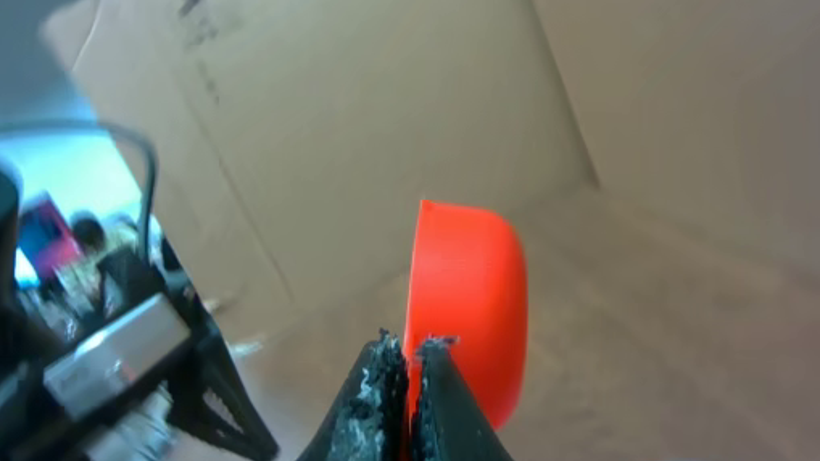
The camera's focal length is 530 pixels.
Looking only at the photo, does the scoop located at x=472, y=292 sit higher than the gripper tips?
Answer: Yes
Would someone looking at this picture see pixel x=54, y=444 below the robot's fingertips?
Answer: Yes
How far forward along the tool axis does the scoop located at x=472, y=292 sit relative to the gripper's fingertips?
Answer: 2.2 cm
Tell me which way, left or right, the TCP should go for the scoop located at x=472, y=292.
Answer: Right
